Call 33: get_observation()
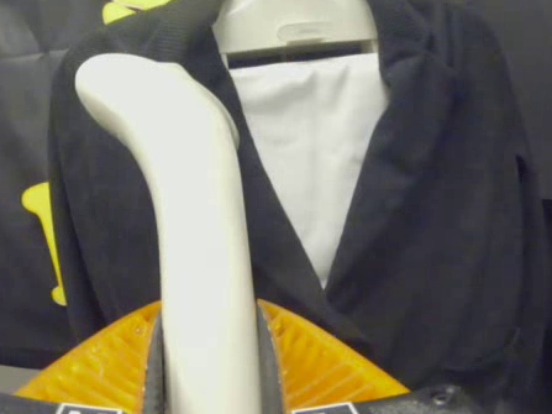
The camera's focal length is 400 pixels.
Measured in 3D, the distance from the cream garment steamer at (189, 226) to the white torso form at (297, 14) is 10 inches.
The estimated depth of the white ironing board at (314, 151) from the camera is 12 inches.
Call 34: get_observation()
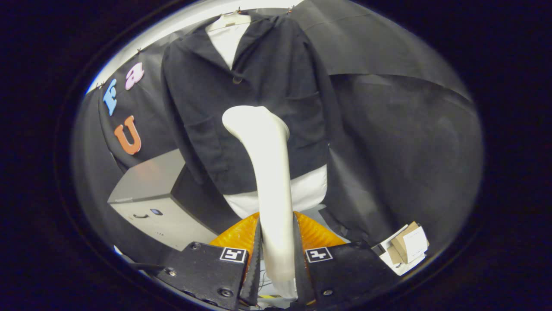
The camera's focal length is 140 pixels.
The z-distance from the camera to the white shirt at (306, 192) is 17 inches.
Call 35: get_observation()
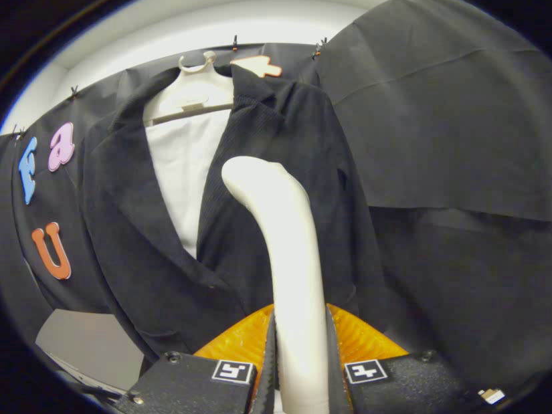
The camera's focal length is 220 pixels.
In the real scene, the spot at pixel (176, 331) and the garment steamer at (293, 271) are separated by 9 inches, point to point.
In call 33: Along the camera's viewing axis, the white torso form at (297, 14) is 12 inches out.
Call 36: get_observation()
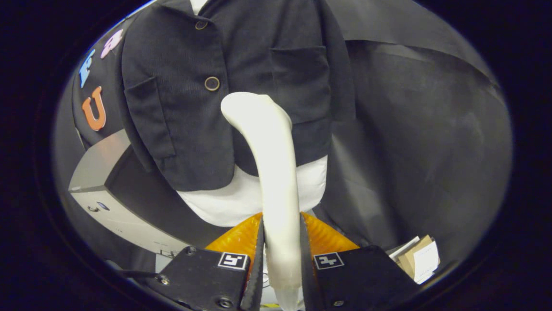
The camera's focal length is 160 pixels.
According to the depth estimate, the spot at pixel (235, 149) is 10 inches from the camera.
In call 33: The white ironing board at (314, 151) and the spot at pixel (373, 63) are 4 inches apart.
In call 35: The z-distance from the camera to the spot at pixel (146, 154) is 9 inches.
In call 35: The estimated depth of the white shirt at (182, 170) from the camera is 10 inches.
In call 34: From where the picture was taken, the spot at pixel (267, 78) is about 11 inches away.
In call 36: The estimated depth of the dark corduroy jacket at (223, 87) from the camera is 8 inches.
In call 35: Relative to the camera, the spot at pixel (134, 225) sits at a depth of 8 inches.
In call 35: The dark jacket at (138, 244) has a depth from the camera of 9 inches.
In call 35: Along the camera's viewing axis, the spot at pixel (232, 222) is 10 inches out.
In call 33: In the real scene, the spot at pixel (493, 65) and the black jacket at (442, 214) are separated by 7 inches, point to point.
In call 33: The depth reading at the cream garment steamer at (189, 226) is 5 inches.
